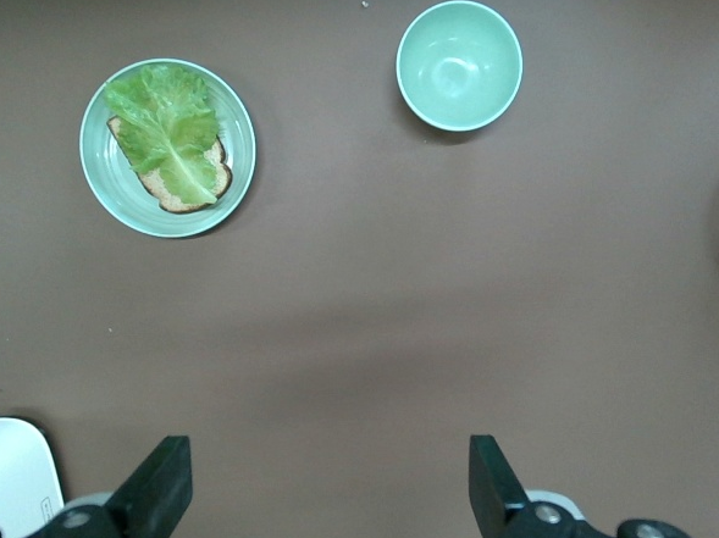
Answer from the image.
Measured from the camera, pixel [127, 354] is 58.5 centimeters away.
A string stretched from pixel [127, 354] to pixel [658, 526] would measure 60.3 centimeters.
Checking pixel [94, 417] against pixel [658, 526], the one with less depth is pixel [658, 526].
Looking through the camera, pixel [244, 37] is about 54.7 centimeters away.
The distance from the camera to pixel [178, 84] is 52.3 centimeters.
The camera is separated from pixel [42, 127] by 55.6 centimeters.
